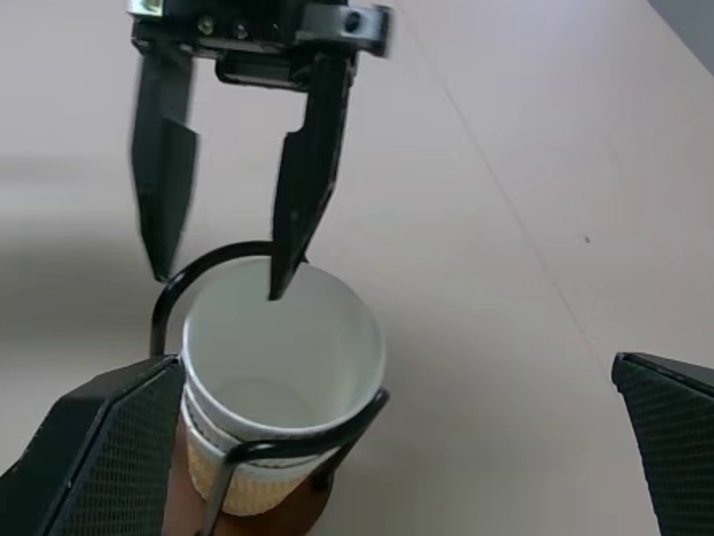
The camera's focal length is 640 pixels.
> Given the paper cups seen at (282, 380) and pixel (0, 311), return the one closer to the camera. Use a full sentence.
The paper cups seen at (282, 380) and pixel (0, 311) differ in depth, and the closer of them is the paper cups seen at (282, 380).
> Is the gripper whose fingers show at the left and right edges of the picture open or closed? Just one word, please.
Open
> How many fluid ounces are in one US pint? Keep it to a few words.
16 US fluid ounces
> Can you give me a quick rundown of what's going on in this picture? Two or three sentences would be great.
A stack of white cups with a tan lower section sits in a black wire holder on a pale surface. A second black robotic gripper reaches in from the top with its two fingers pointing down toward the cups. Dark ribbed gripper pads also show at the left and right edges of the view.
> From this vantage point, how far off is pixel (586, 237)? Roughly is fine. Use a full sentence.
Pixel (586, 237) lies at roughly 517 mm from the camera.
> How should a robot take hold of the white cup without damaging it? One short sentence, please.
Grip it gently by the rim or sides so it doesn't get crushed.
